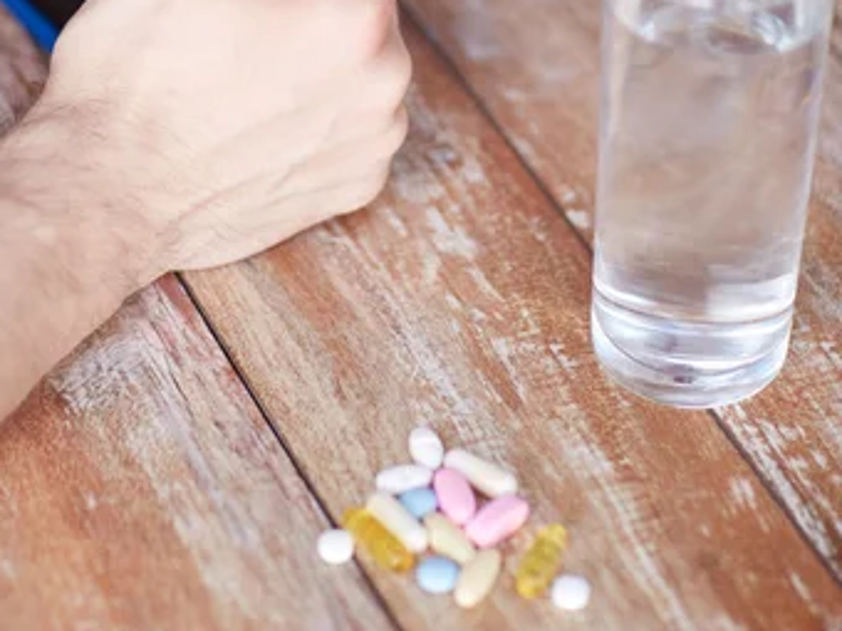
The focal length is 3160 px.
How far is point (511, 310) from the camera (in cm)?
92.1
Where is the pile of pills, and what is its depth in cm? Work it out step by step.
Location: (454, 528)
Opposite edges: (352, 508), (590, 587)
Size in the image = √((590 - 352)² + (587 - 508)²) = 251 px
True size ≈ 6.8 cm
Depth = focal length × true size / size in the image = 3160 × 6.8 / 251 = 85.6 cm
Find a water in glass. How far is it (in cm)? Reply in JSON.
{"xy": [707, 159], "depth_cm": 84.3}
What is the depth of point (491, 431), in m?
0.881
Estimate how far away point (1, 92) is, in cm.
100.5
